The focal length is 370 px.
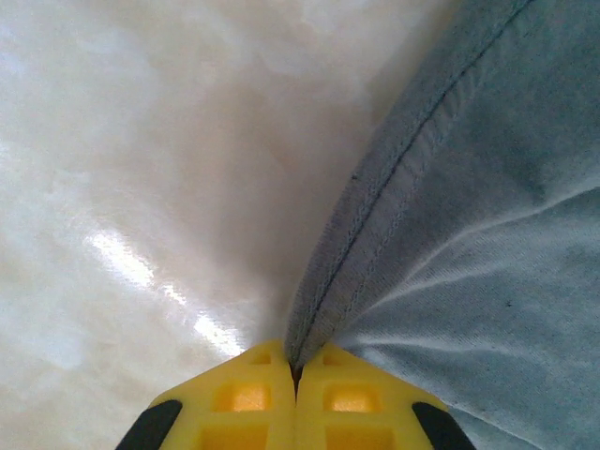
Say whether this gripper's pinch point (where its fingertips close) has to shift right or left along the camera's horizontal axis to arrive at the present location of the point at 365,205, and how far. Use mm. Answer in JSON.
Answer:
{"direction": "right", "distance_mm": 18}

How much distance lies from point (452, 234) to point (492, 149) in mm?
26

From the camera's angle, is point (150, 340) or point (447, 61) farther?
point (150, 340)

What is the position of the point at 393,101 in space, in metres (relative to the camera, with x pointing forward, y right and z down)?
(0.101, 0.027, -0.035)

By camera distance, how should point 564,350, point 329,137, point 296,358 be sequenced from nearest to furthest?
point 296,358, point 329,137, point 564,350

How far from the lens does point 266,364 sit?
0.08 meters

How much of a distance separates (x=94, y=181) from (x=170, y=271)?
0.03 metres

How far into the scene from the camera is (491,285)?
0.12 meters

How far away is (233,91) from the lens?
9.7 centimetres

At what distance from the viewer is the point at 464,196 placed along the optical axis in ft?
0.34

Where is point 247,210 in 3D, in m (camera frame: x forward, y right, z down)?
(0.107, -0.014, -0.005)

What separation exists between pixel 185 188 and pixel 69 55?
43mm

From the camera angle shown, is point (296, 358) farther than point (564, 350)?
No

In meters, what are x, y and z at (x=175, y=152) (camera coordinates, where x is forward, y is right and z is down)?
(0.101, -0.032, -0.021)

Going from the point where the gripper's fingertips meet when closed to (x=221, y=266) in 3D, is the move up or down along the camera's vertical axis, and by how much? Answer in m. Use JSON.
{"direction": "up", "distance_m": 0.023}

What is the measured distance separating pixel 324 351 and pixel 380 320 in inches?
1.36

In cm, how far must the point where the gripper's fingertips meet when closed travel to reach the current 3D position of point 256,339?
3.0

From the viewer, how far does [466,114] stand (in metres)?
0.10

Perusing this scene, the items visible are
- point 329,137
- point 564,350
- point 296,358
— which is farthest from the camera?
point 564,350

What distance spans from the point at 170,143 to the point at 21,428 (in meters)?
0.11

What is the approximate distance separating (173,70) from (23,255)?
7.0 cm

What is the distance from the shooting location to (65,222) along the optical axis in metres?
0.10

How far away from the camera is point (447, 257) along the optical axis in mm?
110

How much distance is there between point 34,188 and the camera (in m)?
0.10

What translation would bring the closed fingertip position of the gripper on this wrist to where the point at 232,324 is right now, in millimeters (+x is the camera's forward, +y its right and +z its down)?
(24, -21, -3)

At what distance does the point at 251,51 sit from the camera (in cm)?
9.5

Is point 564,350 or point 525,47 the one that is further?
point 564,350
